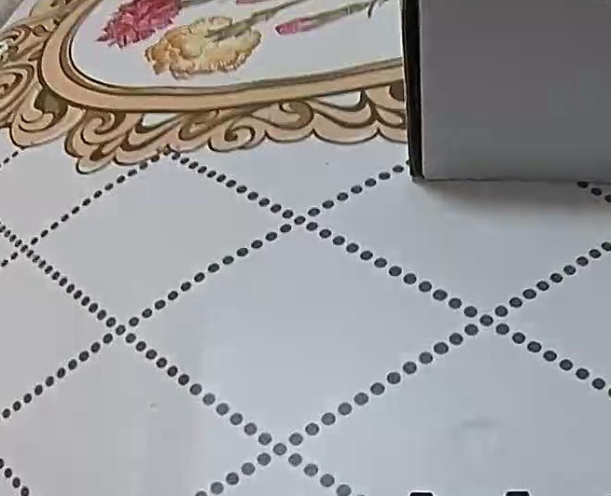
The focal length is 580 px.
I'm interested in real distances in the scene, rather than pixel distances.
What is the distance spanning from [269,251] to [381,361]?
4.9 cm

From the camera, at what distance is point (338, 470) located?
13.1cm

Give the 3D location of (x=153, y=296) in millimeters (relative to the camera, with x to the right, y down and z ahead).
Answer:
(-47, 13, 170)

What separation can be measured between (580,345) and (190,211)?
125 millimetres

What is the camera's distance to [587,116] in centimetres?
13.8

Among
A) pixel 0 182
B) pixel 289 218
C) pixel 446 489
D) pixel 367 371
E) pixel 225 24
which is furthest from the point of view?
pixel 225 24

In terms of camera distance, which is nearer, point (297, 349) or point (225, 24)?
point (297, 349)

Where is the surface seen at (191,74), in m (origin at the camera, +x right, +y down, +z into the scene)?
(-0.049, -0.071, 0.225)

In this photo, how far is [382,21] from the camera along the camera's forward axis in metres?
0.22

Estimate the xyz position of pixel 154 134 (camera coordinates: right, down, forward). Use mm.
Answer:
(-58, -43, 209)

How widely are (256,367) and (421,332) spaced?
0.146 feet

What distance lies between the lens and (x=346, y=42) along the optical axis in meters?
0.22

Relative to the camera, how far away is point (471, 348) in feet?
0.46

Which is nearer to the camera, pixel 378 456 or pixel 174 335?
pixel 378 456

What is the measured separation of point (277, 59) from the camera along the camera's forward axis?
219mm

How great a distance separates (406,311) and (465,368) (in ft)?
0.07

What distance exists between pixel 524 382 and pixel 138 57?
0.21 meters

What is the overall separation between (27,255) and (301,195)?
0.338 feet

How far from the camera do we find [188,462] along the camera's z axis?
14.0 cm

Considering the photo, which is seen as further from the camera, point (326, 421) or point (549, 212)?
point (549, 212)

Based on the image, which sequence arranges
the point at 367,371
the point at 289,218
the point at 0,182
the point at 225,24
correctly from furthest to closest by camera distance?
1. the point at 225,24
2. the point at 0,182
3. the point at 289,218
4. the point at 367,371

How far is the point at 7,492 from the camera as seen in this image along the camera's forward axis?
0.15 meters

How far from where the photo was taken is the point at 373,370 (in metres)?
0.14
